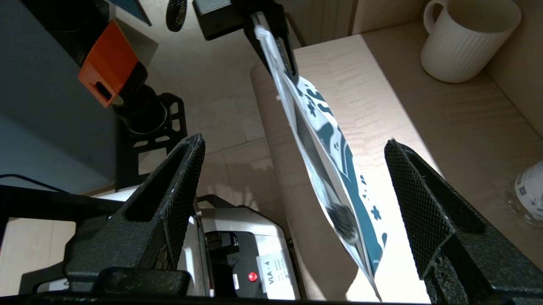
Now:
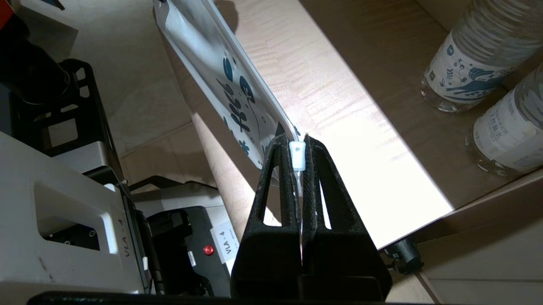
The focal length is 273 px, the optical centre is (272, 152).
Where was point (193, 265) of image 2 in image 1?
[236, 288]
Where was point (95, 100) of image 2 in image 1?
[183, 133]
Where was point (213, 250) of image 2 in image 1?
[256, 277]
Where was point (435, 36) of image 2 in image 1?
[526, 138]
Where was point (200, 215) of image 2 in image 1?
[248, 241]
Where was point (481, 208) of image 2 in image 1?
out of view
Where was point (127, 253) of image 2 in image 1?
[200, 285]
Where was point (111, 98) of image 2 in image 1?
hidden
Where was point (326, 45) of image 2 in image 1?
[411, 132]
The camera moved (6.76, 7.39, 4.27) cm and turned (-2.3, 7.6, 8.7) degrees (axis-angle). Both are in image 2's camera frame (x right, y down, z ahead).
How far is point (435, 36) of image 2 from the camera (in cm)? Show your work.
In image 1: (526, 138)
Lens distortion: small
With the camera's turn undone = (526, 138) rotated by (2.3, -7.6, -8.7) degrees = (462, 97)
Parallax in y = 97 - 36 = 61 px
Pixels from centre = 97 - 152 = -55 px
Depth = (focal length * move down - pixels from centre * move ahead) / parallax = (273 * 7.39 - (-55) * 4.27) / 61 = (2017.47 - (-234.85)) / 61 = 2252.32 / 61 = 36.9 cm
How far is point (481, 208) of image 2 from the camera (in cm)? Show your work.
In image 1: out of view, so can't triangulate
Estimated depth: about 21.2 cm
